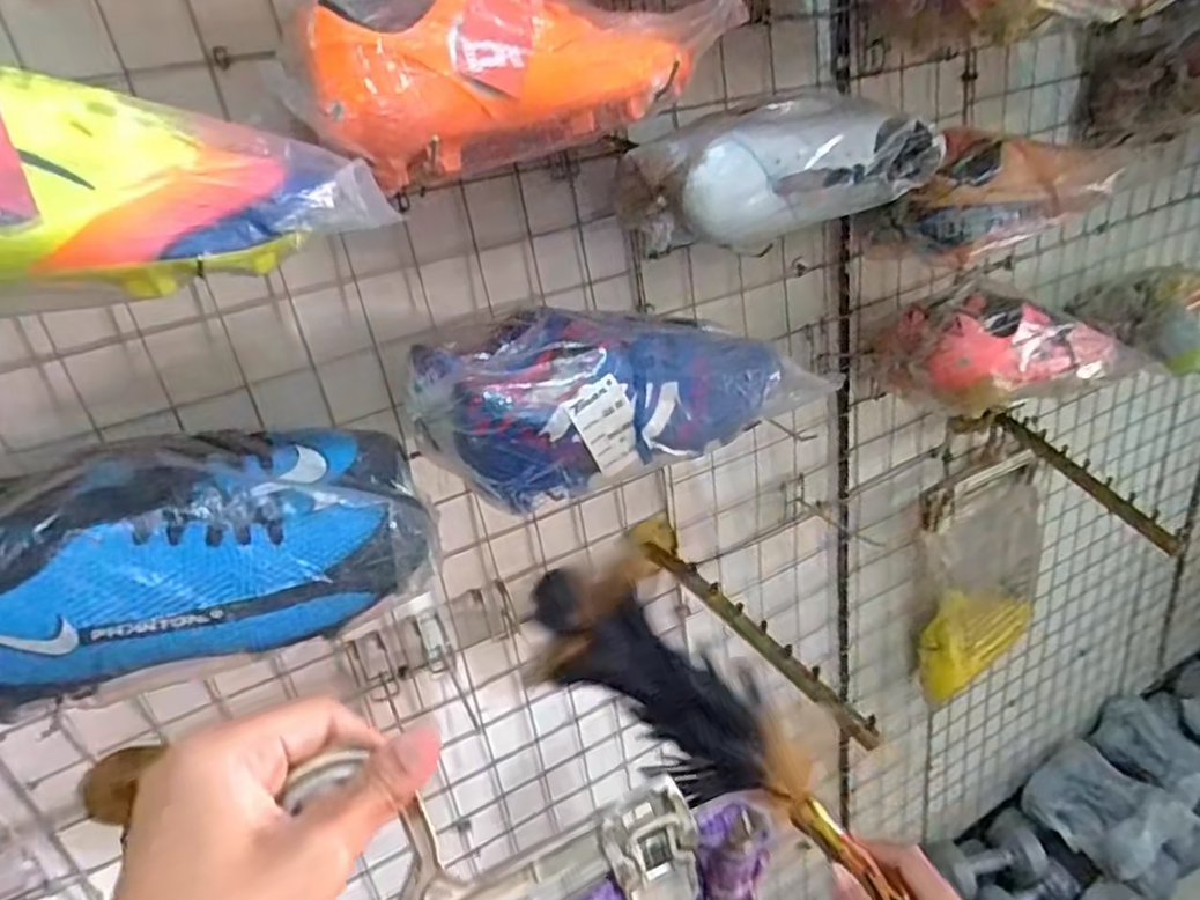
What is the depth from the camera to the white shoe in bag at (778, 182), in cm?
58.4
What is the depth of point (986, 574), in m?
1.04
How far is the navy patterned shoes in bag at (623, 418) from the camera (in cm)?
53.5
